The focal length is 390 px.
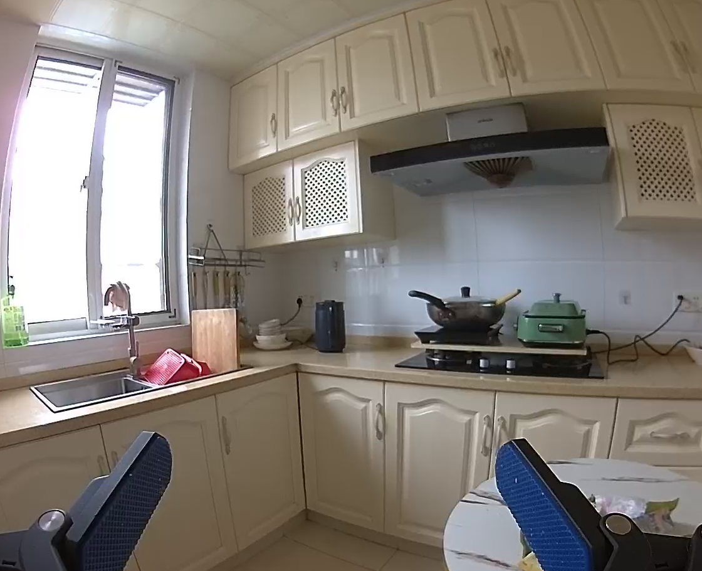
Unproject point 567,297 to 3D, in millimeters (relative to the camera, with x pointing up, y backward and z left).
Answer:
(-33, -1592, -963)

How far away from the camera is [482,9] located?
1352 mm

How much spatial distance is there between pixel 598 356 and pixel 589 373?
0.30 meters

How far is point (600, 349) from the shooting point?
1463 millimetres

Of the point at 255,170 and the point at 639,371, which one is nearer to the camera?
the point at 639,371

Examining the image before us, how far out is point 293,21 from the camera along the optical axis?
163.0cm

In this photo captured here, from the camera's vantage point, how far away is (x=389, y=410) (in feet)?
4.76

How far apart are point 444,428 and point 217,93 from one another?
2102mm

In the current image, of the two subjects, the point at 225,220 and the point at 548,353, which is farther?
the point at 225,220

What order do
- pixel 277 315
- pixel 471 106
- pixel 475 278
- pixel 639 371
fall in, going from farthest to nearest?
1. pixel 277 315
2. pixel 475 278
3. pixel 471 106
4. pixel 639 371

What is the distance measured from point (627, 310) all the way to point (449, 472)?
41.03 inches

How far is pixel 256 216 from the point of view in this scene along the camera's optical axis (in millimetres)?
2127

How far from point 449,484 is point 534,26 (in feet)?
6.02

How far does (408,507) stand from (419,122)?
1586mm

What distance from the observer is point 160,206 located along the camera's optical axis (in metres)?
1.87

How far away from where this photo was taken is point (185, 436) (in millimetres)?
1178

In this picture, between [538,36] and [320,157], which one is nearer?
[538,36]

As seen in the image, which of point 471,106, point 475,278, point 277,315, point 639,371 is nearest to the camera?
point 639,371

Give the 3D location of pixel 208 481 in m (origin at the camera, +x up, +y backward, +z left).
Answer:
(-0.692, -1.236, 0.508)

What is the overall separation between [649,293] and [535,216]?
0.64m

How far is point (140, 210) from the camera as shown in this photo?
1.76 m

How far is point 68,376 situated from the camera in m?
1.24

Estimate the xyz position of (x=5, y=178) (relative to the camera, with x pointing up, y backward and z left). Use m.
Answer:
(0.478, -1.112, 1.372)
